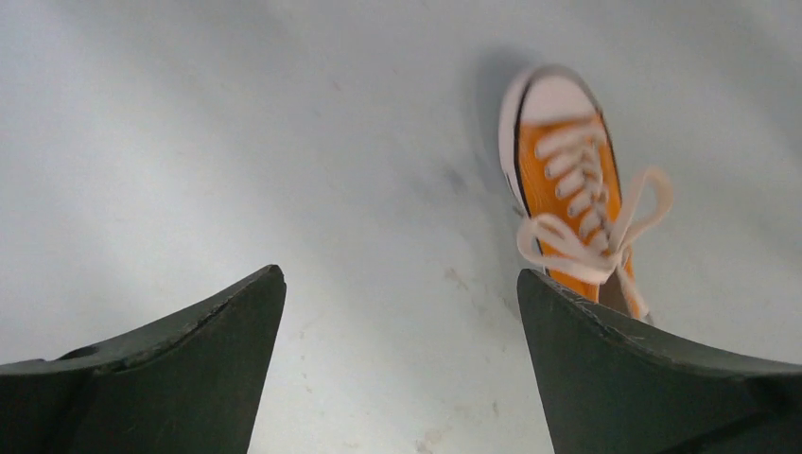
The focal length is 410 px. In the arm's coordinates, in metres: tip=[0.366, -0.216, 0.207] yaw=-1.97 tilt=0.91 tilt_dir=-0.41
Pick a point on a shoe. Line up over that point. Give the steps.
Shoe: at (577, 232)
Spot straight below the gripper: (397, 254)
Gap right in the image: about 0.134 m
Gap up in the image: about 0.017 m
Image right, in the arm's axes = (cos(yaw), sin(yaw)) = (cos(-1.97), sin(-1.97)) = (-0.389, -0.921)
Image up, in the arm's axes = (-sin(yaw), cos(yaw)) = (0.921, -0.389)
Move = gap right * image right + gap up * image up = 0.134 * (-0.389, -0.921) + 0.017 * (0.921, -0.389) = (-0.036, -0.130) m
Target = tip + move = (0.366, -0.216) + (-0.036, -0.130) = (0.330, -0.346) m
Distance to move = sqrt((-0.036)^2 + (-0.130)^2) = 0.135 m
Lined up already (within 0.02 m)? 0.135 >= 0.02, so no
